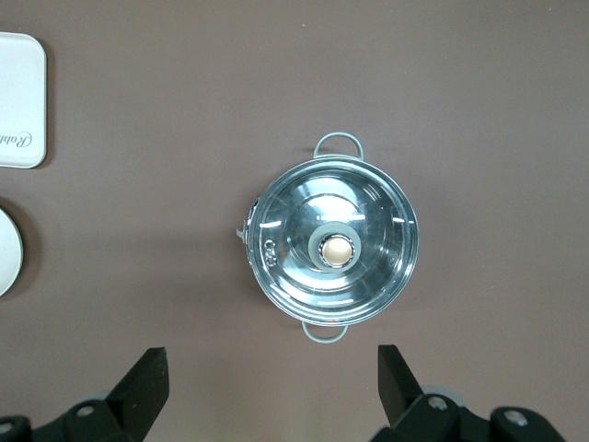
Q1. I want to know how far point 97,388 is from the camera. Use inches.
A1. 26.2 inches

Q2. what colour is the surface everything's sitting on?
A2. brownish grey

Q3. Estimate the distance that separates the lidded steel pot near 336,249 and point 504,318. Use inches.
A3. 16.1 inches

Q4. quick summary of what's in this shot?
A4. A round lidded pot with two loop handles sits on a plain surface, with two white objects cut off at the left edge and black gripper fingers at the bottom.

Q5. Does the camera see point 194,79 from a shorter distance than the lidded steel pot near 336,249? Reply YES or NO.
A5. NO

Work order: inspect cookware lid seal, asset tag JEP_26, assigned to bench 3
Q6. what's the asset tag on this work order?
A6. JEP_26

